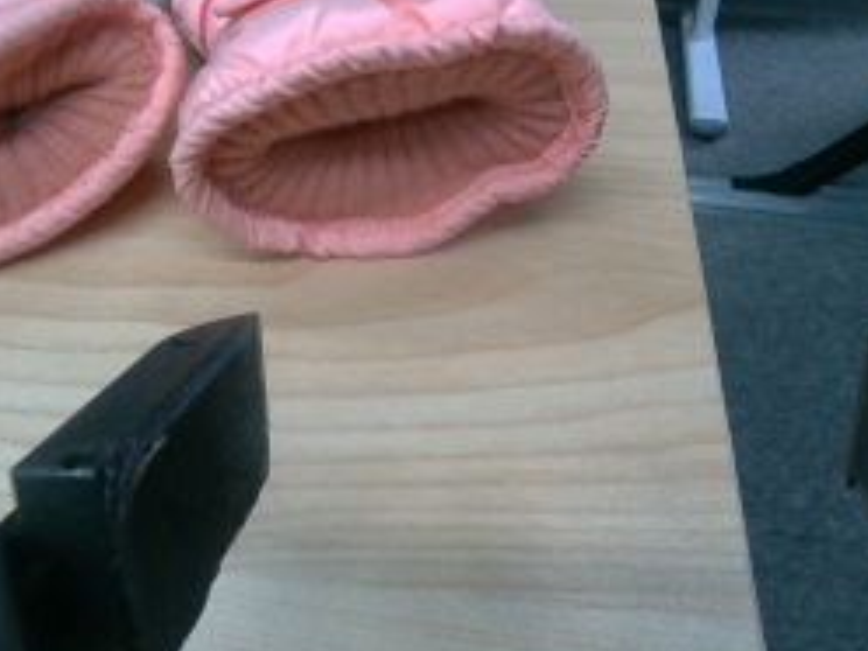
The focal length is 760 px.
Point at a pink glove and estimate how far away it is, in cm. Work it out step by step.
Pixel: (393, 106)
Opposite edges: (194, 80), (603, 80)
Size in pixels = 603 - 194 = 409 px
Physical size ~ 9.0 cm
Depth = focal length * physical size / size in pixels = 760 * 9.0 / 409 = 16.7 cm
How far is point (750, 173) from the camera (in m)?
1.280
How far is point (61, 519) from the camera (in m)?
0.062
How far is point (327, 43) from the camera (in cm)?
15.5
